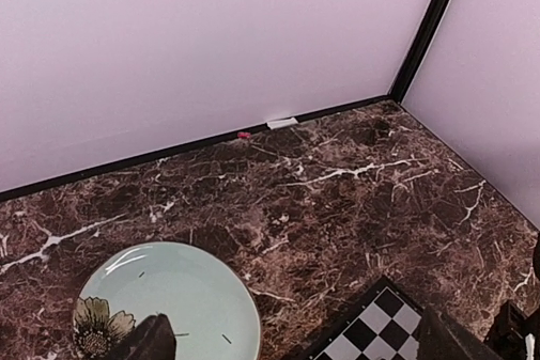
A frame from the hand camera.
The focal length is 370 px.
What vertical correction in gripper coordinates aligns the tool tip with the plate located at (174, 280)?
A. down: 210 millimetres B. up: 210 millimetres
A. down: 210 millimetres
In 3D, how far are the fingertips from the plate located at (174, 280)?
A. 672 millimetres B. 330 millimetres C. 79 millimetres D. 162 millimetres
B. 330 millimetres
